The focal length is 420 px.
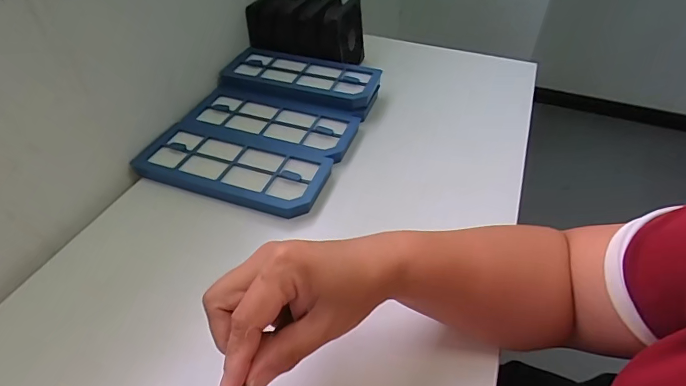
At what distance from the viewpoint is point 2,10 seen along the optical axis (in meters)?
0.309

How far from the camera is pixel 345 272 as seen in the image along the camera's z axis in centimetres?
24.0

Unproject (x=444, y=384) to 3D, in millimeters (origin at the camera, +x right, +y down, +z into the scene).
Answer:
(75, 142, 310)

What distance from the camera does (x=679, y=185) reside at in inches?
63.39

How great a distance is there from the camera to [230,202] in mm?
435

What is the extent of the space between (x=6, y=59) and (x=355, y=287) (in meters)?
0.315

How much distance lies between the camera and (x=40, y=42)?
339 mm

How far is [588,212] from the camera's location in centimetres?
157.3

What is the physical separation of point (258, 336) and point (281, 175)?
250mm

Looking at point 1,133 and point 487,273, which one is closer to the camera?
point 487,273

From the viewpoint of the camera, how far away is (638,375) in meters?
0.239

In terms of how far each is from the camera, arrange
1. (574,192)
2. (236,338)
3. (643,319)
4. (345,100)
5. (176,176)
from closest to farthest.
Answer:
1. (236,338)
2. (643,319)
3. (176,176)
4. (345,100)
5. (574,192)

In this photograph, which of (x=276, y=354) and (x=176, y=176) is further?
(x=176, y=176)

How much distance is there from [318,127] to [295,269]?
307mm

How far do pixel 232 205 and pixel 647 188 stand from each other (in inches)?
68.43

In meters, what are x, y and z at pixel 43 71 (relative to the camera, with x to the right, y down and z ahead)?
(-0.248, -0.100, 0.345)

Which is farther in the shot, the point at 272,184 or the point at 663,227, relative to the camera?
the point at 272,184

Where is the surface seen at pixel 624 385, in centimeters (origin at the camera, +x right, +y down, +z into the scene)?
(16.6, 11.4, 24.7)

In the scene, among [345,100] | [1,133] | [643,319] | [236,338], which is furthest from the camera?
[345,100]

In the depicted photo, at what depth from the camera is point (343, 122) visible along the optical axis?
0.528 m

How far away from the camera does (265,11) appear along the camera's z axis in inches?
23.02

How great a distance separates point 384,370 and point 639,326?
0.168m

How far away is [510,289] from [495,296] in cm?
1.1
